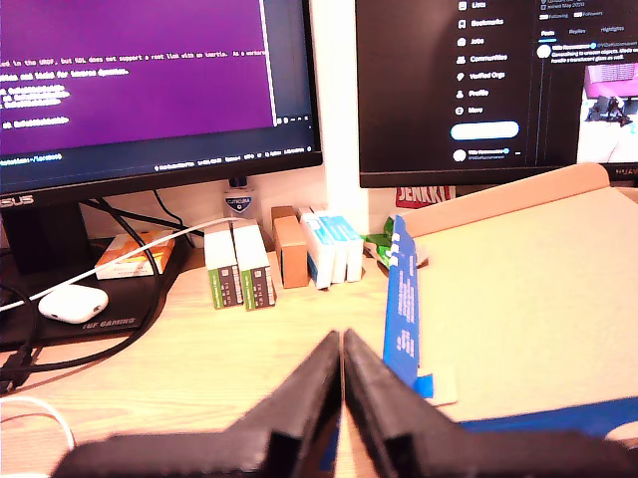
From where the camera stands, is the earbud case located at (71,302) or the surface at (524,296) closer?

The surface at (524,296)

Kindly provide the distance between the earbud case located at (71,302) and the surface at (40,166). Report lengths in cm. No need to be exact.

Around 13 centimeters

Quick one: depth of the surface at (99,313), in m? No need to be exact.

Around 0.46 meters

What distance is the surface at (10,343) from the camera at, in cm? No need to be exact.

Around 42 centimeters

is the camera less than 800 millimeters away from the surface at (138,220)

Yes

